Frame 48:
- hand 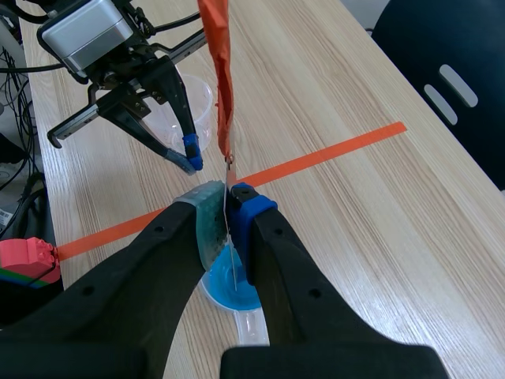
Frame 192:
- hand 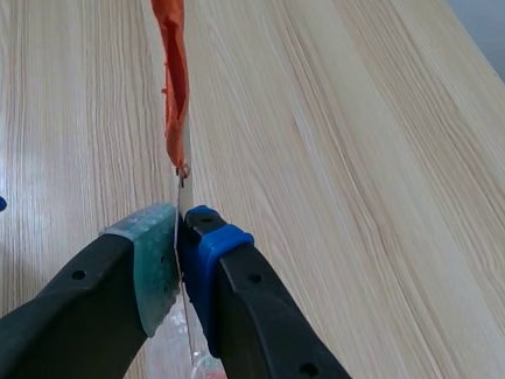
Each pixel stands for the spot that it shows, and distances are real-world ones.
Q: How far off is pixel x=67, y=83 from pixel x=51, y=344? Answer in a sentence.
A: I'd say 52.2 centimeters.
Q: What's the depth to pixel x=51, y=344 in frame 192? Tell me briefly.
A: Maybe 6.9 centimeters.
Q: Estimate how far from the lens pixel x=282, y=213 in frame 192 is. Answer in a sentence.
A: Pixel x=282, y=213 in frame 192 sits about 45.1 centimeters away.
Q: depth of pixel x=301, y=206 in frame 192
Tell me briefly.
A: Close to 45.6 centimeters.
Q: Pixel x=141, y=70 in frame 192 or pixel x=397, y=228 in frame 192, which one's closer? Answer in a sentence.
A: Pixel x=397, y=228 in frame 192 is closer to the camera.
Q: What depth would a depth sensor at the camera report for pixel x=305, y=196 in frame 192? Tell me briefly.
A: Maybe 46.3 centimeters.
